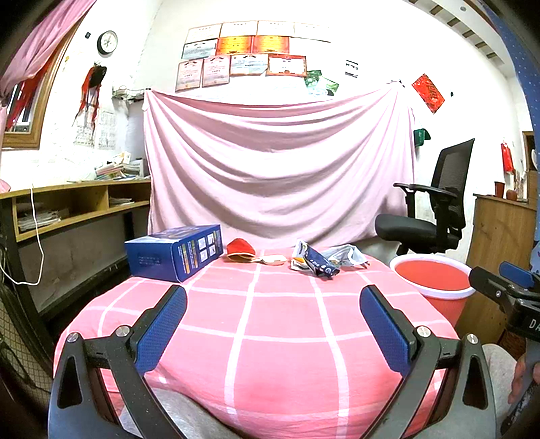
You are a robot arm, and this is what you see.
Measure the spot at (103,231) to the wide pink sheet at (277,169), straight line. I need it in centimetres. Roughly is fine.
Straight line: 120 centimeters.
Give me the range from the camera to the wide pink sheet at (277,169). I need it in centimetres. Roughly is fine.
Its depth is about 120 centimeters.
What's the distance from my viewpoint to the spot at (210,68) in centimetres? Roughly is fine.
Estimated at 110 centimeters.
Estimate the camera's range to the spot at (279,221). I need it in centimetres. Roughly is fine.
Somewhere near 125 centimeters.
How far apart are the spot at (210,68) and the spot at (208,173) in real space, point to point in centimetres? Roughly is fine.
Around 80 centimeters.
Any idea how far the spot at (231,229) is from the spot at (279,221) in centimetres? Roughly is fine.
30 centimeters
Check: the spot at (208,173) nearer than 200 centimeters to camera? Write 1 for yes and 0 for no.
1
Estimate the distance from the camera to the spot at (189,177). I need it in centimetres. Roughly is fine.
Maybe 116 centimeters.
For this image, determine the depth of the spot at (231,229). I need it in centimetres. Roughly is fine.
It's about 126 centimeters away.
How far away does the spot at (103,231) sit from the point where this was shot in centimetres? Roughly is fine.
The depth is 103 centimeters.
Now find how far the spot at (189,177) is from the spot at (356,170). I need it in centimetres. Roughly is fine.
I'd say 105 centimeters.
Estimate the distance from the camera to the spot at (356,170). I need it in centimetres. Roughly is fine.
Roughly 122 centimeters.
